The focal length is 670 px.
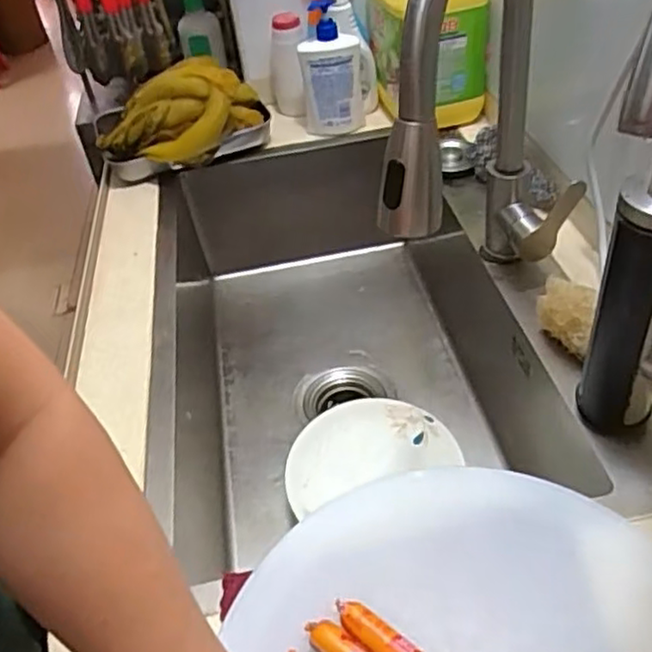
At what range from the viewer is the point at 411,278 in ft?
3.44

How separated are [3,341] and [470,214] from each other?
63.7 cm

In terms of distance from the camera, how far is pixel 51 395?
1.062 ft

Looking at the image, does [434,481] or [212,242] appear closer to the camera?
[434,481]

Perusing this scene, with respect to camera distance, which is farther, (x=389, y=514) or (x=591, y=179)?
(x=591, y=179)

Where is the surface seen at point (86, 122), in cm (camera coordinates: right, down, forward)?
(-41.8, -35.6, 114.1)

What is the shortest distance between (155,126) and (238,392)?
386 millimetres

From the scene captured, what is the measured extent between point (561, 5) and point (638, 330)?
2.037 feet

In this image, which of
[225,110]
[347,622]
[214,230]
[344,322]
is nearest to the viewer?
[347,622]

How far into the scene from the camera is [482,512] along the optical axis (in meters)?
0.53

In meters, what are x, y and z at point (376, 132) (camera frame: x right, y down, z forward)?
(0.077, -0.297, 1.003)

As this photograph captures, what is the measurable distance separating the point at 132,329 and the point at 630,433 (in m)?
0.50

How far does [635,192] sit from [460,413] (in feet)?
1.49

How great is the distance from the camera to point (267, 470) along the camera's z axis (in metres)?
0.84

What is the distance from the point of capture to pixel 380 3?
0.92 metres

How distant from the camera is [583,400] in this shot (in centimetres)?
58.0

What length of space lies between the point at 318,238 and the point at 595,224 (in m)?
0.53

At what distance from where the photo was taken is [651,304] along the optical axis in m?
0.48

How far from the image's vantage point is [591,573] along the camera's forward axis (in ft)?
1.61

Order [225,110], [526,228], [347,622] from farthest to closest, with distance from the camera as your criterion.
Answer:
[225,110] → [526,228] → [347,622]

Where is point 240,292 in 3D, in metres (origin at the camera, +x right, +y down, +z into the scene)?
(-0.136, -0.055, 1.072)

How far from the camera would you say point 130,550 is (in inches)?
13.28

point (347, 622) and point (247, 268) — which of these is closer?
point (347, 622)
